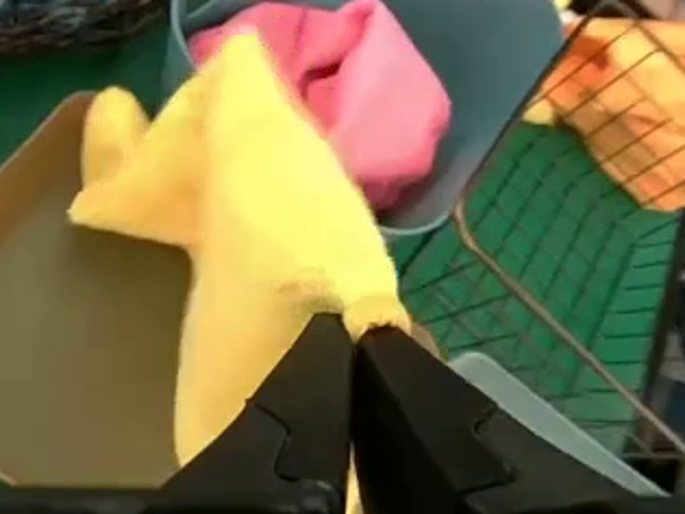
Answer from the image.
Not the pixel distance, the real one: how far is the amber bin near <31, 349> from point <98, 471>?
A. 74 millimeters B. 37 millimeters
A
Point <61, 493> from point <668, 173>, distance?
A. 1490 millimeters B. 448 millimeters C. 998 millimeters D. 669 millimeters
D
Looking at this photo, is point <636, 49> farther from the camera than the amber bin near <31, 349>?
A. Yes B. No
A
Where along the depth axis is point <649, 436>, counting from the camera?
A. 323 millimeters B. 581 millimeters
B
